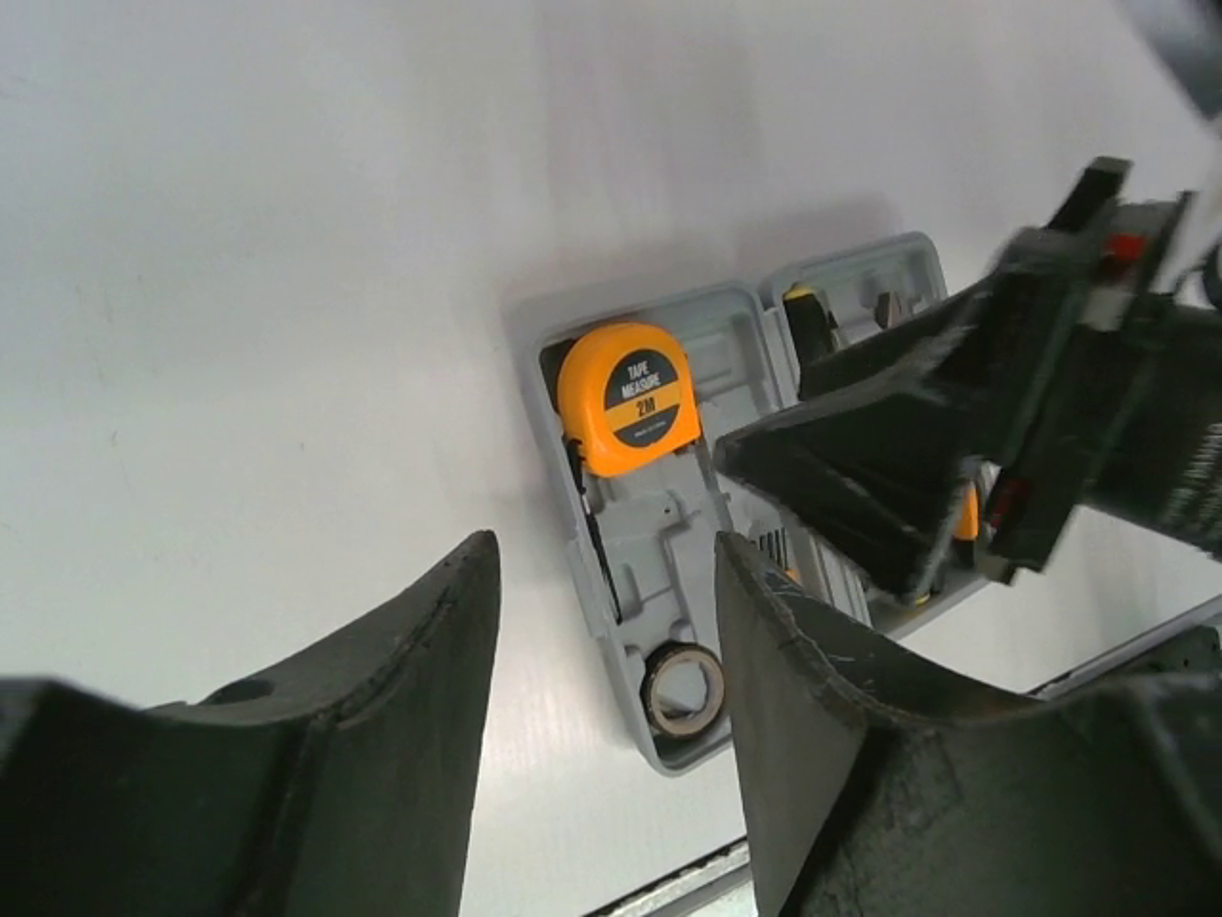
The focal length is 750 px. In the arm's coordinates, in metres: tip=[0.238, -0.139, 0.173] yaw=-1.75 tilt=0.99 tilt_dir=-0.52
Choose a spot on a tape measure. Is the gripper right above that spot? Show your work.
Tape measure: at (625, 392)
Where the gripper would land: (421, 520)
Gap right in the image ≈ 0.074 m
Gap up in the image ≈ 0.051 m
Image right, in the arm's axes = (cos(yaw), sin(yaw)) = (cos(-1.75), sin(-1.75)) = (-0.178, -0.984)
Image up, in the arm's axes = (-sin(yaw), cos(yaw)) = (0.984, -0.178)
Move = gap right · image right + gap up · image up = 0.074 · (-0.178, -0.984) + 0.051 · (0.984, -0.178) = (0.037, -0.082) m
Goal = tip + move = (0.238, -0.139) + (0.037, -0.082) = (0.275, -0.221) m
Length of the move = √(0.037² + (-0.082)²) = 0.090 m
Lined up (within 0.02 m)? 0.090 ≥ 0.02, so no
